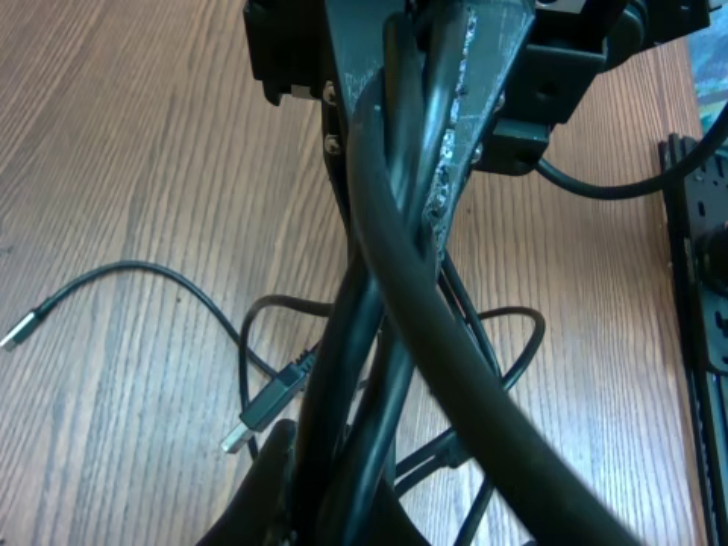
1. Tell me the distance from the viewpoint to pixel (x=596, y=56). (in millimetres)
138 mm
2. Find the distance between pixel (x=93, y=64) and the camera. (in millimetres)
413 mm
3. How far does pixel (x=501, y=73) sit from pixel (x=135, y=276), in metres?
0.320 m
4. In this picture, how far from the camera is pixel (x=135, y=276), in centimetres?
35.6 cm
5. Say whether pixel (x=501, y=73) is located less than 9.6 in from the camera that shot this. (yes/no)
yes
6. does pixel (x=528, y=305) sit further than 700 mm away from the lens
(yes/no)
no
